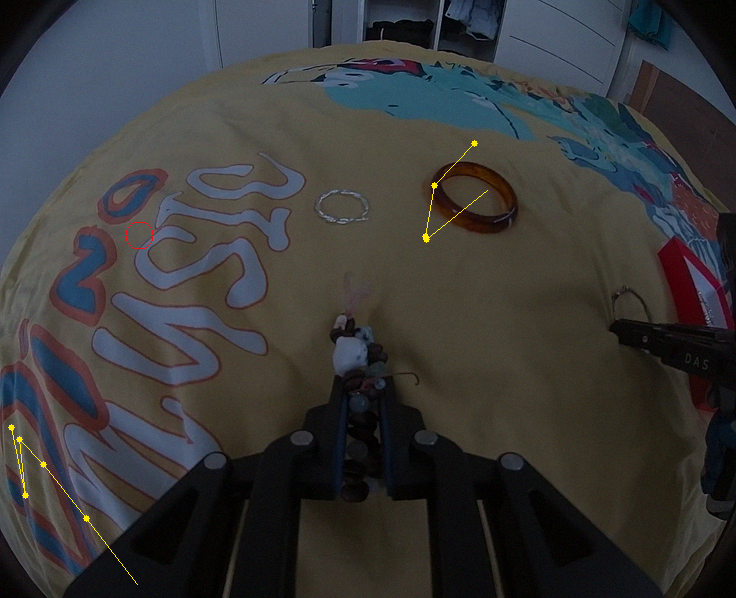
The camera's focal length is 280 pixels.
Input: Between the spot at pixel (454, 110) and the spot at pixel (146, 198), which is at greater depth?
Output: the spot at pixel (454, 110)
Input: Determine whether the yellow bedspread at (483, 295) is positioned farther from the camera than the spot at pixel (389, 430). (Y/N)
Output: Y
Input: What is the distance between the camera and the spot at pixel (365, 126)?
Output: 25 cm
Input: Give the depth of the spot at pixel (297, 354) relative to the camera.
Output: 13 cm
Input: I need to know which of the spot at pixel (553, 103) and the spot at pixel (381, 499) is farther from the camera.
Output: the spot at pixel (553, 103)
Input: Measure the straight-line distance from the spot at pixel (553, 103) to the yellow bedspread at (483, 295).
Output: 79 cm
